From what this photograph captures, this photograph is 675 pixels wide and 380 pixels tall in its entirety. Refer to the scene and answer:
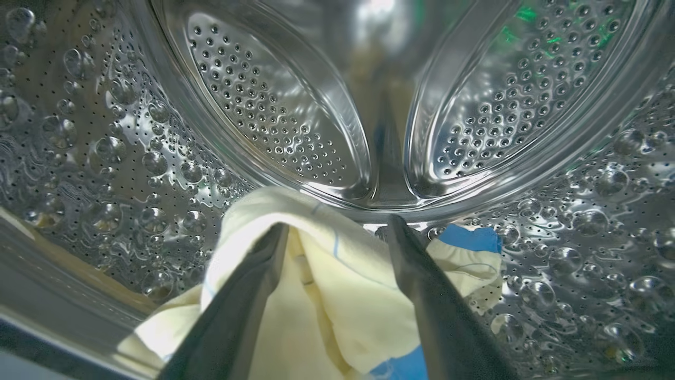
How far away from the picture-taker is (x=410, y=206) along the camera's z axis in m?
0.370

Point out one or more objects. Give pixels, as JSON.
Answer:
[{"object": "clothes", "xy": [343, 301]}, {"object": "drum", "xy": [274, 106]}]

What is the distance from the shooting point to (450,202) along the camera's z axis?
1.151ft

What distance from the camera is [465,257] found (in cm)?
27.0
